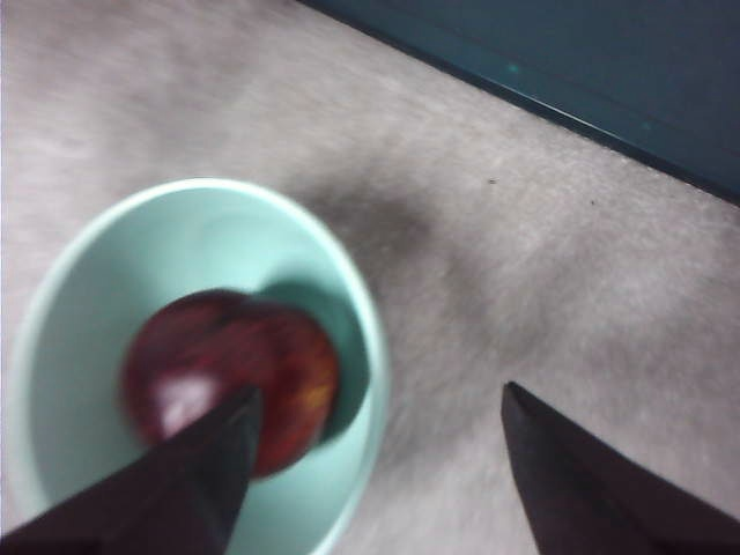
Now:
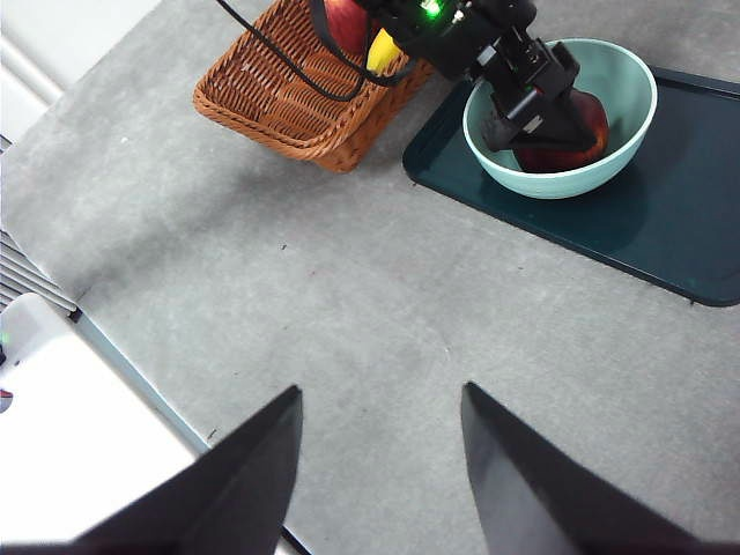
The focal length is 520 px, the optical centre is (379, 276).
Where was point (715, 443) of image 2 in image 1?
out of view
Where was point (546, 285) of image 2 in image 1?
[540, 217]
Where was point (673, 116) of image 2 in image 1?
out of view
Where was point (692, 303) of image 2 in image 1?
out of view
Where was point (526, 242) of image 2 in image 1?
[502, 124]
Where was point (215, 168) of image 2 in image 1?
out of view
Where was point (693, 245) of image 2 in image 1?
out of view
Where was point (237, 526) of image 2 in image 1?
on the gripper
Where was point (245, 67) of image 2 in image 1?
out of view
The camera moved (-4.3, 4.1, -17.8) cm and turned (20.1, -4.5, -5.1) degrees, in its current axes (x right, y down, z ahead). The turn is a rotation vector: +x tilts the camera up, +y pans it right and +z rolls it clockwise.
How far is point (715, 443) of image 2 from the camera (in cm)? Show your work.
In image 1: out of view, so can't triangulate
Estimated depth: about 27.4 cm
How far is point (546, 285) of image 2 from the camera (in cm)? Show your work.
In image 1: (540, 217)
Lens distortion: small
Corrected for the turn = (540, 217) rotated by (-20.1, 4.5, 5.1) degrees = (588, 421)
Shift in y = 421 - 285 = 136 px
Pixels from centre = 421 - 276 = 145 px
Depth = (focal length * move down - pixels from centre * move ahead) / shift = (520 * 4.1 - 145 * (-17.8)) / 136 = (2132 - (-2581)) / 136 = 4713 / 136 = 34.7 cm
